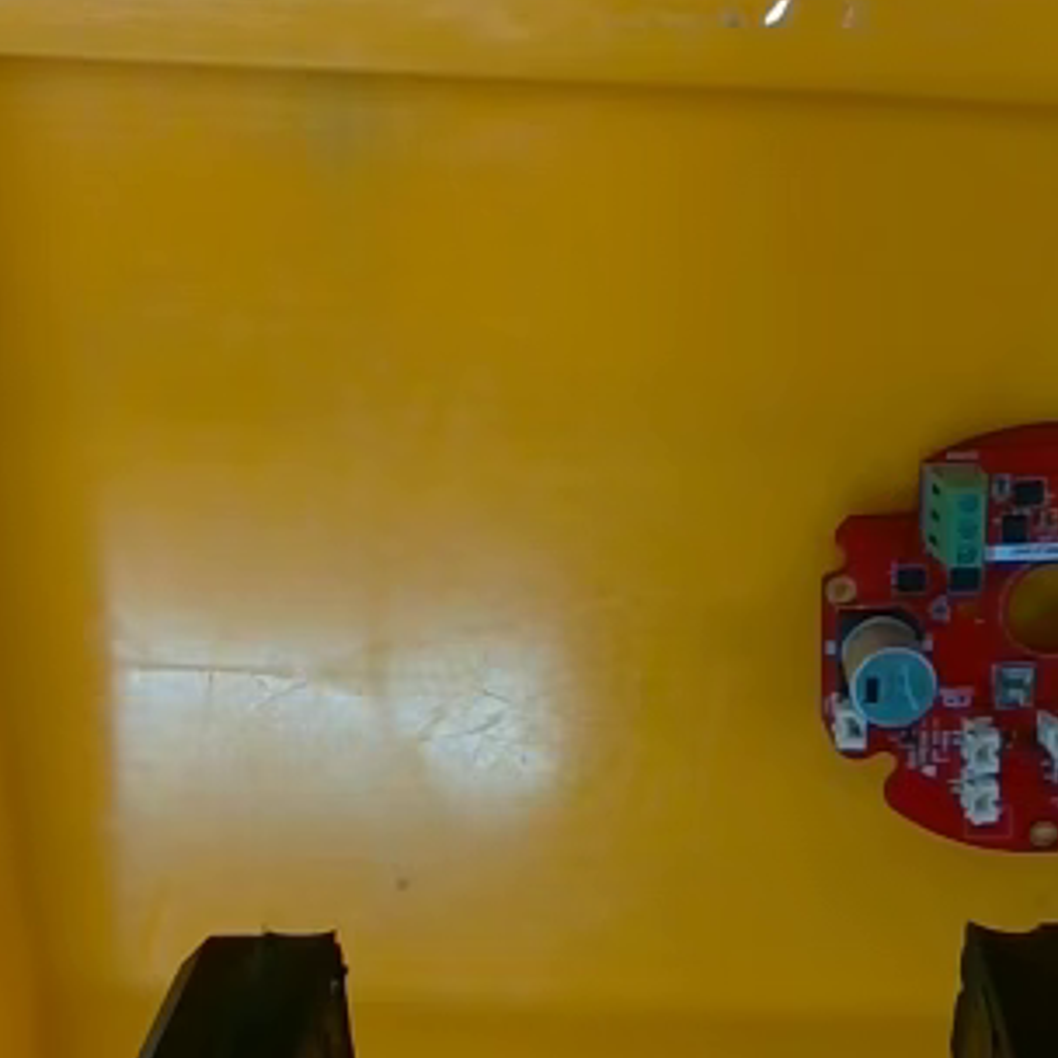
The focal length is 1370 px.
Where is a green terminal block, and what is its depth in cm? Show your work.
Pixel: (955, 506)
Edge pixels: (955, 464), (955, 569)
Size in pixels = 569 − 464 = 105 px
Real size ≈ 2.0 cm
Depth = focal length × real size ÷ size in pixels = 1370 × 2.0 ÷ 105 = 26.1 cm
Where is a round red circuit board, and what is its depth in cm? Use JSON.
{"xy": [1035, 635], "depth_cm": 27.2}
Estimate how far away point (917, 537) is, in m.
0.263
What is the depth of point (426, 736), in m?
0.286
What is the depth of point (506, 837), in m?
0.296
